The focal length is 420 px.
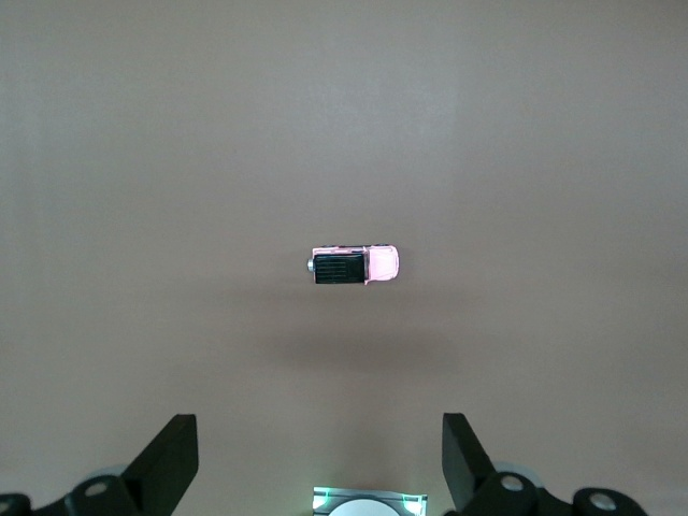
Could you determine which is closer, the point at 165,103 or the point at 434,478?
the point at 165,103

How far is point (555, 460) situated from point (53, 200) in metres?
0.90

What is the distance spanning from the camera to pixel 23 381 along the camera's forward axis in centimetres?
68.7

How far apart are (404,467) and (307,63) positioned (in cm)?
64.7

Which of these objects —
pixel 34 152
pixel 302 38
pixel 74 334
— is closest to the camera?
pixel 302 38

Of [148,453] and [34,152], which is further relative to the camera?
[34,152]

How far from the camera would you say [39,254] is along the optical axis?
64.4 centimetres

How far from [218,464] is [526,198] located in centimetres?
65.7

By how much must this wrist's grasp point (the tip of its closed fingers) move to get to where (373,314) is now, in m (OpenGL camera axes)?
(0.051, -0.018, -0.481)

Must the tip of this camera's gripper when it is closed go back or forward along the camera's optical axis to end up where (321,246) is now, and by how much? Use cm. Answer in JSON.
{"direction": "forward", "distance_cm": 46.4}

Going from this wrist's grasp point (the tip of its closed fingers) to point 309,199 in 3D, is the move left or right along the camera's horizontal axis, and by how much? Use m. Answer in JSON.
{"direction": "left", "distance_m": 0.046}

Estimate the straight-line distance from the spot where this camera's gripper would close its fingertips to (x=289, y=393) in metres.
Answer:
0.54

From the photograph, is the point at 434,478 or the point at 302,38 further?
the point at 434,478

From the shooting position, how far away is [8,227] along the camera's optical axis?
63.7 cm

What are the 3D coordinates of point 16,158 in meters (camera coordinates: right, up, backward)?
(-0.494, 0.156, -0.617)

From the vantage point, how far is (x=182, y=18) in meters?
0.57

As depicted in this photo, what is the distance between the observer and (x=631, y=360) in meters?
0.64

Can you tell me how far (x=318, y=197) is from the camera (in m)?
0.61

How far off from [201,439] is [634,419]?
0.71 meters

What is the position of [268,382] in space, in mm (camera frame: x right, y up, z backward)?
(-128, -193, -672)

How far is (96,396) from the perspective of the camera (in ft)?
2.26

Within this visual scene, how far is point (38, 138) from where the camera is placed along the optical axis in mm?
610

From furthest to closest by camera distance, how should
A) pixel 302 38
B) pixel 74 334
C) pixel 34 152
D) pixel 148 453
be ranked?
pixel 74 334 → pixel 34 152 → pixel 302 38 → pixel 148 453

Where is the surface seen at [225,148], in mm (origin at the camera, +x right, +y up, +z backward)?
(-177, 165, -604)

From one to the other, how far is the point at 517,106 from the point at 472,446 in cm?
56.5

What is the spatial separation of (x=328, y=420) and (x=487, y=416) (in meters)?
0.26

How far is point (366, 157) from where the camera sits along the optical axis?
1.967ft
